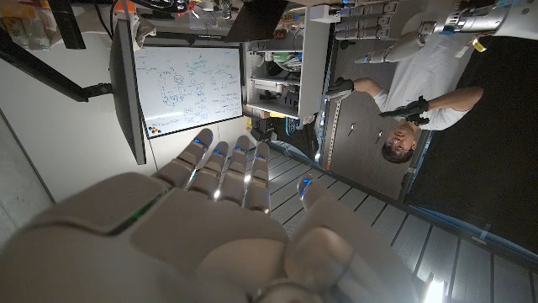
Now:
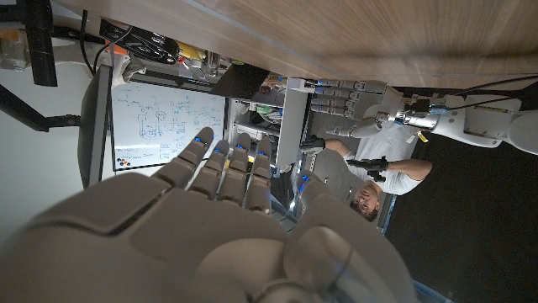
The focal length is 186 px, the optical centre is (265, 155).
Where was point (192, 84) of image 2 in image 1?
[203, 40]
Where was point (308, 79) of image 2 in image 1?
[333, 4]
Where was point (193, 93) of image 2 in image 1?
[206, 50]
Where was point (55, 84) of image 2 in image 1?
[83, 46]
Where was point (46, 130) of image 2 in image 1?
[86, 100]
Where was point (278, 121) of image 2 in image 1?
[298, 68]
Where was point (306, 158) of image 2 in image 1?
[331, 105]
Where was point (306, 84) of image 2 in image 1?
[330, 11]
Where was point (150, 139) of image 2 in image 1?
[173, 105]
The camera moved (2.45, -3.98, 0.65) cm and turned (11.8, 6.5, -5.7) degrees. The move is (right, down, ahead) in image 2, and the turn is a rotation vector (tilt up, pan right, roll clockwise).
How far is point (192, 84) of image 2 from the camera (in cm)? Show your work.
In image 1: (203, 40)
Lens distortion: small, but non-square pixels can throw off triangulation
Depth ≈ 200.5 cm
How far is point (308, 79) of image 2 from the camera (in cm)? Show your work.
In image 1: (333, 4)
Lens distortion: small, but non-square pixels can throw off triangulation
Depth ≈ 85.8 cm
